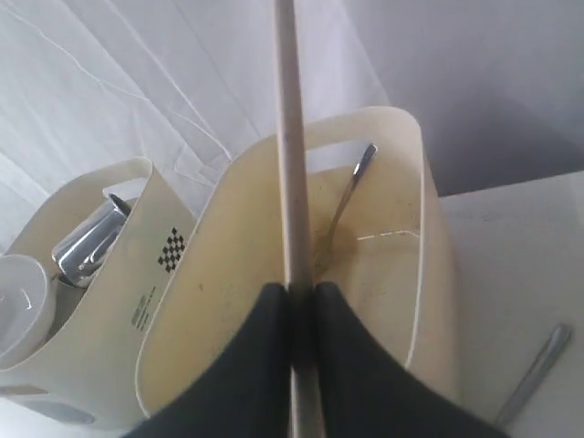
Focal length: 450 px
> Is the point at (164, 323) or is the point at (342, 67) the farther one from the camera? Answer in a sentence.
Between the point at (342, 67) and the point at (164, 323), the one that lies farther from the camera is the point at (342, 67).
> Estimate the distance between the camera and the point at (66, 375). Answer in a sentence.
The photo places the point at (66, 375) at a depth of 37.5 cm.
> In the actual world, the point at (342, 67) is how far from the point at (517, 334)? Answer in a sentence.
A string stretched from the point at (342, 67) to the point at (517, 334) would measure 27.7 cm.
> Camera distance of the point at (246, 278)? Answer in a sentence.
From the lens, the point at (246, 278) is about 40.9 cm away.
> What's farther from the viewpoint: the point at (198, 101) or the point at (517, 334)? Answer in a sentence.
Between the point at (198, 101) and the point at (517, 334), the greater distance from the camera belongs to the point at (198, 101).
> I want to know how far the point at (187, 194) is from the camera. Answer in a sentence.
The distance from the camera to the point at (187, 194) is 66.1 cm.
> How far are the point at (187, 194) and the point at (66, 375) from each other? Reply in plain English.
Straight-line distance, the point at (187, 194) to the point at (66, 375): 32.6 cm.
